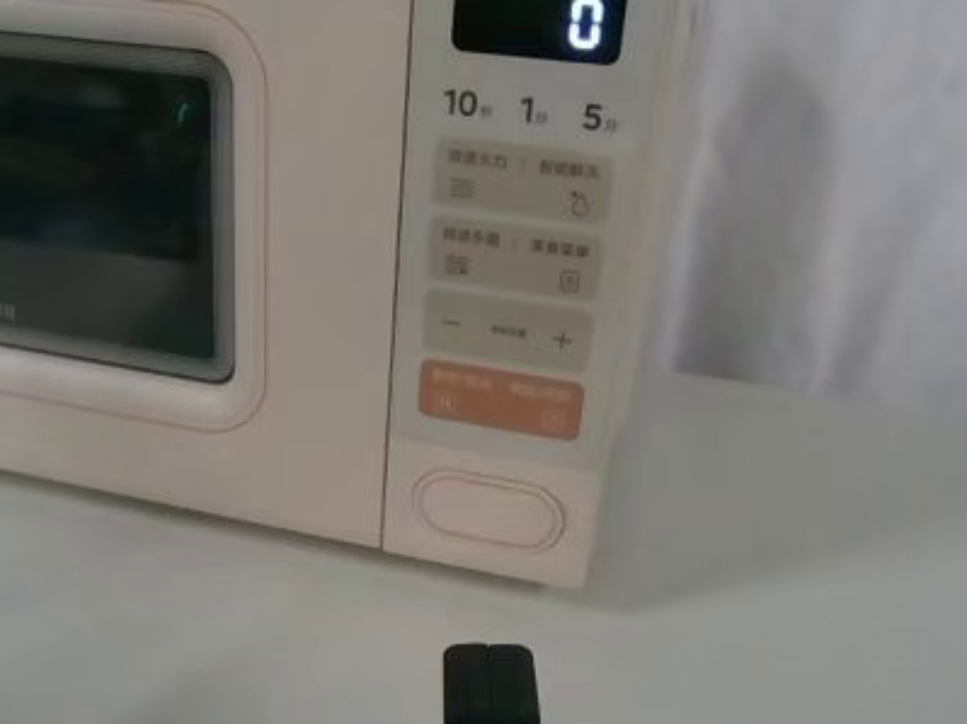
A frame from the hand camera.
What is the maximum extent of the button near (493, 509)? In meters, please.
0.057 m.
